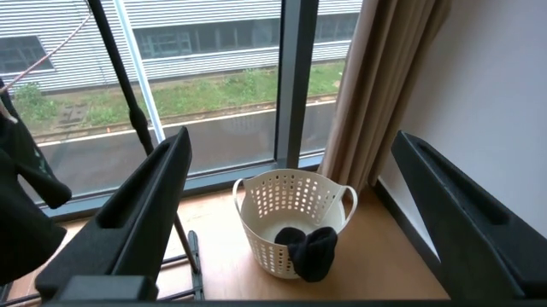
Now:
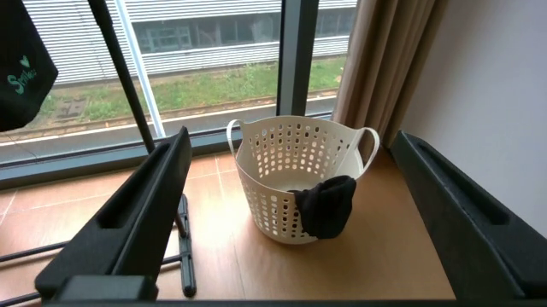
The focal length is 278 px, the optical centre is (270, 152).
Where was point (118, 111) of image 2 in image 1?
[119, 116]
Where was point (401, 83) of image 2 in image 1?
[398, 88]
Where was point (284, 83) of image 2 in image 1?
[283, 88]
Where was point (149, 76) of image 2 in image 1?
[150, 81]
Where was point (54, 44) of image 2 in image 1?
[56, 51]
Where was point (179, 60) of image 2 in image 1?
[179, 66]
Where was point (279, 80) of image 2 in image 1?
[278, 85]
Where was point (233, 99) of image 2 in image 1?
[233, 104]
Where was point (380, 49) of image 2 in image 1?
[378, 57]
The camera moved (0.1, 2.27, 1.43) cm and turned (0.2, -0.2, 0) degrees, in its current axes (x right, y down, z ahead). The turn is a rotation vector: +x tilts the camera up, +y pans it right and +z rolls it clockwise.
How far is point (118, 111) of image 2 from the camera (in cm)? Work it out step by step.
Same point in image 1: (119, 116)
Lens distortion: small
With the camera's turn undone = (119, 116) rotated by (-0.2, 0.2, 0) degrees = (120, 117)
Disparity in y = 117 − 111 = 6 px, too small to triangulate
Depth ≈ 116.4 cm
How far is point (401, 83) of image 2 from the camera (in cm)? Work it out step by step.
Same point in image 1: (398, 88)
Lens distortion: small
With the camera's turn undone = (398, 88) rotated by (-0.2, 0.2, 0) degrees = (399, 89)
Disparity in y = 89 − 83 = 6 px, too small to triangulate
Depth ≈ 108.2 cm
